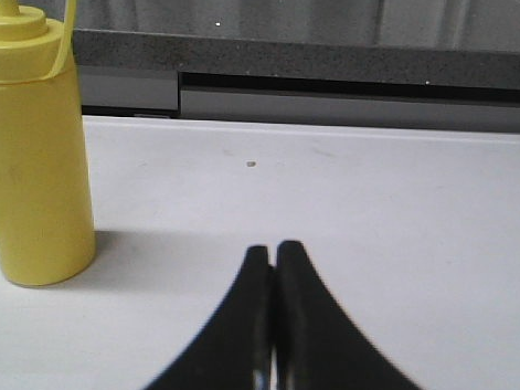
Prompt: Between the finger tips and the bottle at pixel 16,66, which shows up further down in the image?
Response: the finger tips

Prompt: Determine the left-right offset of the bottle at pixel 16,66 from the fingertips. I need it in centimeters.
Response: 14.2 cm to the left

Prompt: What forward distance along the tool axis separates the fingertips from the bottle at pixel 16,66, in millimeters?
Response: 188 mm

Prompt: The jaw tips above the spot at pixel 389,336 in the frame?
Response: yes

